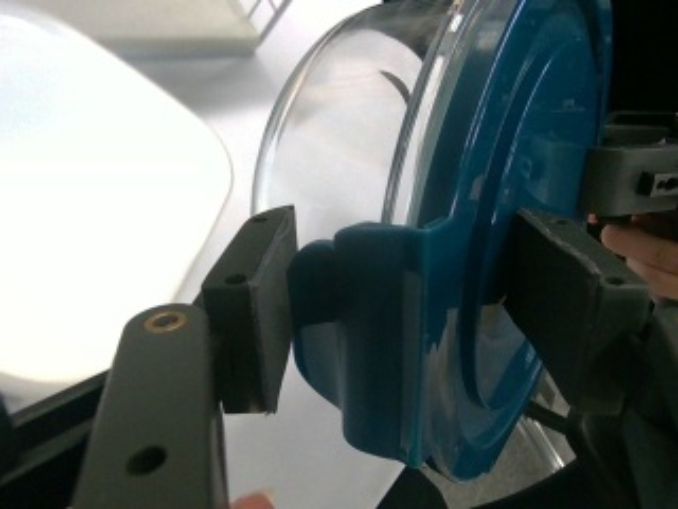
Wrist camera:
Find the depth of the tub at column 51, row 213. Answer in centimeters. 15.7 cm
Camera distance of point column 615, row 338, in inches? 2.9 in
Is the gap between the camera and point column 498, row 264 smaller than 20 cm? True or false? true
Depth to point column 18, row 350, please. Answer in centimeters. 13.7 cm
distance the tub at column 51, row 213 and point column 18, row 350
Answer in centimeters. 4.5 cm
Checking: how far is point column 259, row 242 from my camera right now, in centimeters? 9.6 cm
